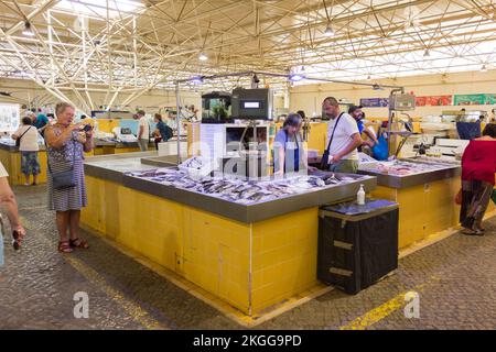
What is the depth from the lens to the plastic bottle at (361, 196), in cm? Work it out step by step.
Edges: (361, 184), (360, 205)
Physical size across the view ≈ 17.2 cm
Size in pixels = √((361 − 360)² + (205 − 184)²) = 21 px
Focal length ≈ 380 px
Distance = focal length × physical size ÷ size in pixels = 380 × 17.2 ÷ 21 = 311.2 cm
